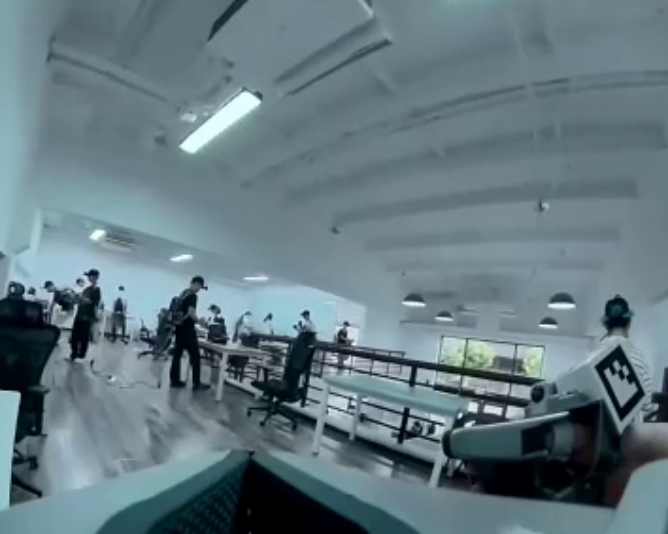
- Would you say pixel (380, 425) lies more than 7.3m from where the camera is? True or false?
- false
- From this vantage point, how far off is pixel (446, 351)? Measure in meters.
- 5.35m or so.
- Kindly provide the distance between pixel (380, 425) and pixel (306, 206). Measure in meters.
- Best guess: 3.66m.
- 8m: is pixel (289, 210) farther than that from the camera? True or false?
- false
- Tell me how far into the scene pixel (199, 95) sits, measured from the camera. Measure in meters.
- Around 2.07m.
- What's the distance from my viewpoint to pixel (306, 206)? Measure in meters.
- Looks like 5.11m.
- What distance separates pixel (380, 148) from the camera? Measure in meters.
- 3.73m, roughly.
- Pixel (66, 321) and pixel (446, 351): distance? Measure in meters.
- It comes to 7.02m.
